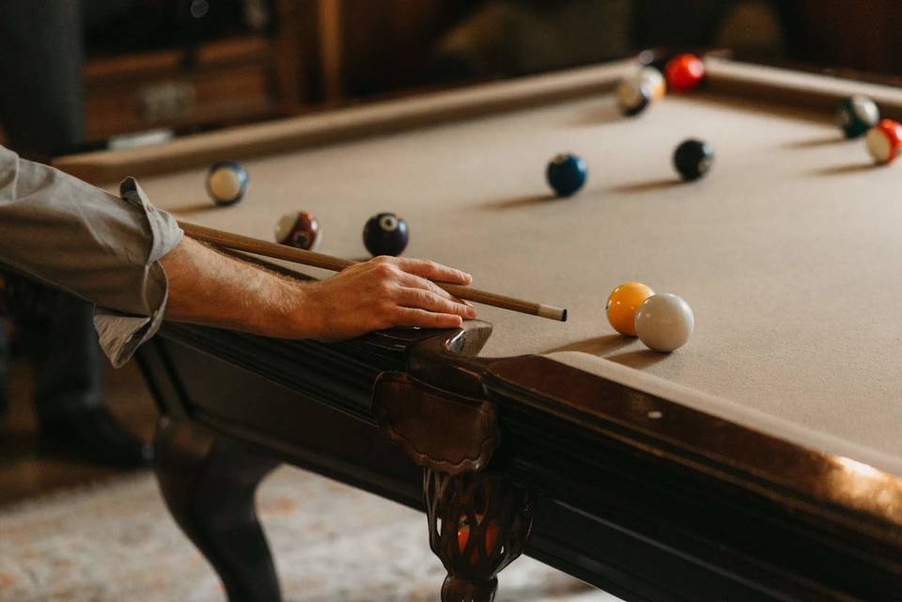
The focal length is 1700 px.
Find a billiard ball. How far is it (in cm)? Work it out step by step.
Location: (664, 322)
Opposite edges: (636, 329), (693, 315)
Size in the image = √((693 - 636)² + (329 - 315)²) = 59 px
Real size ≈ 5.8 cm
Distance = focal length · real size / size in the image = 1700 · 5.8 / 59 = 167.1 cm
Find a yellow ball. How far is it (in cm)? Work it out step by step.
Location: (626, 306)
Opposite edges: (616, 330), (636, 282)
Size in the image = √((636 - 616)² + (330 - 282)²) = 52 px
Real size ≈ 5.2 cm
Distance = focal length · real size / size in the image = 1700 · 5.2 / 52 = 170.0 cm
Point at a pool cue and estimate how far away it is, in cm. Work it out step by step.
Location: (345, 263)
Opposite edges: (178, 224), (565, 317)
Size in the image = √((565 - 178)² + (317 - 224)²) = 398 px
Real size ≈ 42.5 cm
Distance = focal length · real size / size in the image = 1700 · 42.5 / 398 = 181.5 cm
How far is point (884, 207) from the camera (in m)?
2.129
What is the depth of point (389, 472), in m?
1.886
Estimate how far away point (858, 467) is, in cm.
137.0
